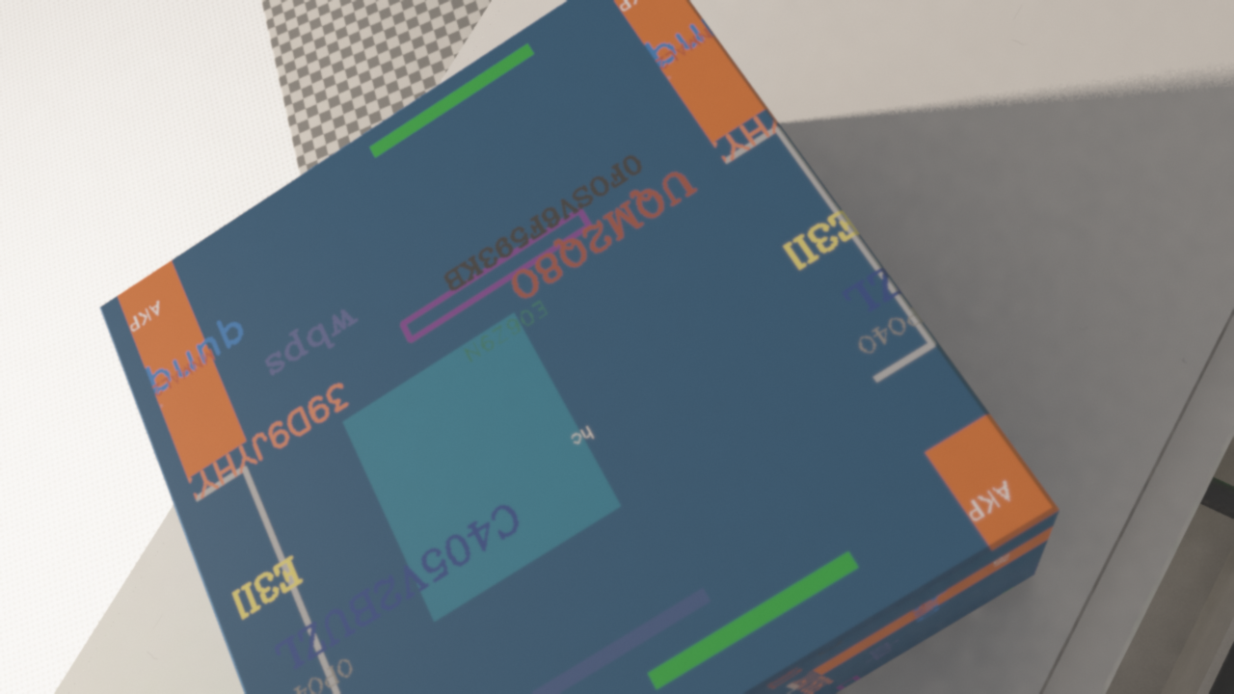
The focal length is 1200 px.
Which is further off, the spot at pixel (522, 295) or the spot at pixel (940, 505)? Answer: The spot at pixel (522, 295).
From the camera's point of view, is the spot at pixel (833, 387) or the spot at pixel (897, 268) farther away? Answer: The spot at pixel (897, 268).
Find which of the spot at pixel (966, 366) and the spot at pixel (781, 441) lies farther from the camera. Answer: The spot at pixel (966, 366).
